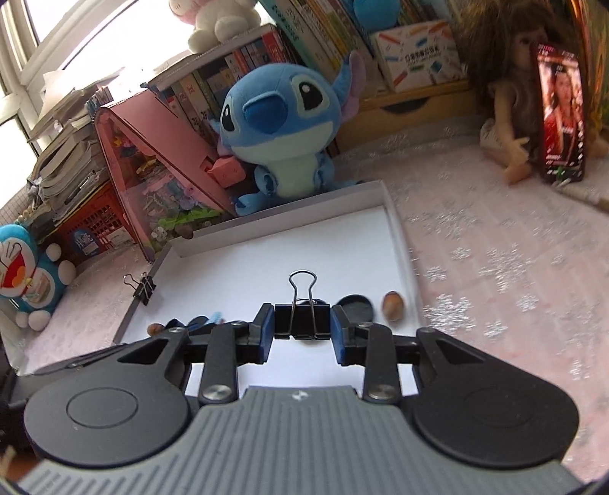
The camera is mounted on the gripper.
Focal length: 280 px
Q1. is the spot at pixel (488, 40) behind the spot at pixel (211, 126) depth-wise
A1. No

Q2. is the spot at pixel (395, 267) behind the spot at pixel (324, 113) depth-wise
A2. No

Q3. is the spot at pixel (232, 365) behind the spot at pixel (232, 66) depth-wise
A3. No

Q4. How far into the scene is the spot at pixel (484, 203), counting from the camera?
A4. It's roughly 25.5 cm from the lens.

Q5. What's the straight distance from the spot at pixel (324, 113) over to the spot at pixel (484, 203)?
A5. approx 19.9 cm

Q6. Determine the distance from the spot at pixel (232, 365) to the spot at pixel (211, 126).
A6. Around 38.5 cm, point to point.

